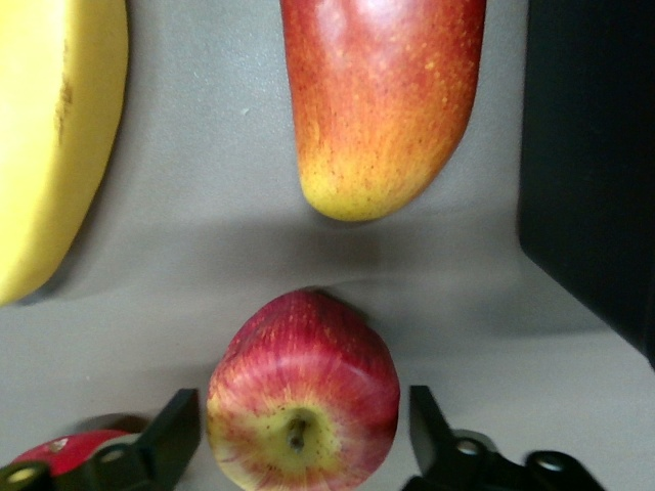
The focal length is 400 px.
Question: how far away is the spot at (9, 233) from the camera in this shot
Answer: Roughly 142 millimeters.

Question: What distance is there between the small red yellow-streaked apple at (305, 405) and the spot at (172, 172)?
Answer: Roughly 109 millimeters.

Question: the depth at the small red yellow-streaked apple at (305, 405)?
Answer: Roughly 125 millimeters.

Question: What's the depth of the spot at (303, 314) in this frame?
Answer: Roughly 139 millimeters.

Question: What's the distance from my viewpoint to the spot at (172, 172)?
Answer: Roughly 167 millimeters.

